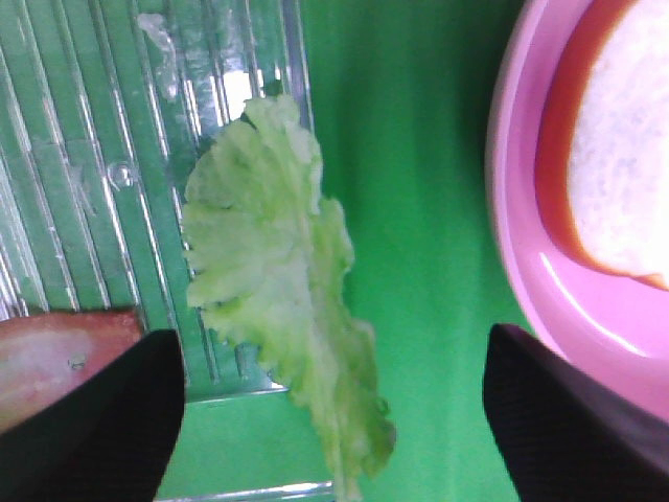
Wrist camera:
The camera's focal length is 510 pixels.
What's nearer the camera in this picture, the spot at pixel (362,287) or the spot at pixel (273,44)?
the spot at pixel (273,44)
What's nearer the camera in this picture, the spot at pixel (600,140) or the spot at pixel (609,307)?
the spot at pixel (600,140)
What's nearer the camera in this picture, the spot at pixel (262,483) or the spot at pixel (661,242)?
the spot at pixel (661,242)
